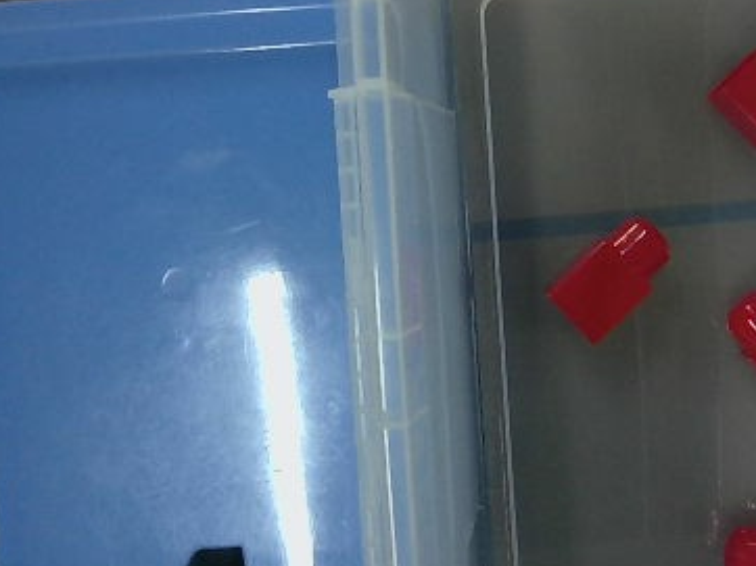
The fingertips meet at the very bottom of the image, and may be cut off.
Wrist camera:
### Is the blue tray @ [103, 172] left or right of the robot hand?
In this image, the blue tray @ [103, 172] sits on the gripper's left.

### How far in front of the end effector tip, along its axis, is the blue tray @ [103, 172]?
The approach-axis offset between the TCP and the blue tray @ [103, 172] is 31.9 cm.

